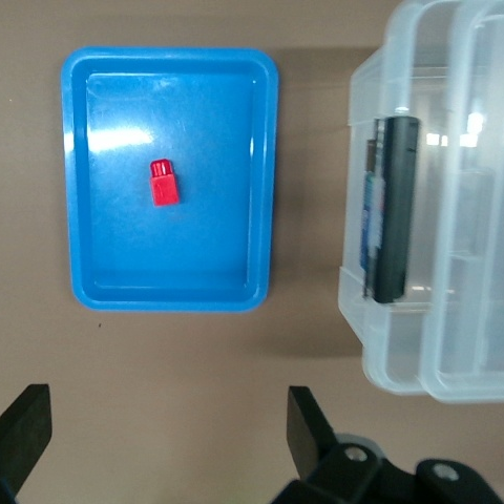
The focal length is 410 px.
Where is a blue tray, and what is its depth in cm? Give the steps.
Location: (196, 109)
Edge pixels: (169, 48), (169, 310)
Size in pixels = 310 - 48 = 262 px
Real size ~ 33.1 cm
Depth = focal length * real size / size in pixels = 410 * 33.1 / 262 = 51.8 cm
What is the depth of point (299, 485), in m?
0.087
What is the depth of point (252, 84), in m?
0.517
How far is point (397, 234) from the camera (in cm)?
38.5
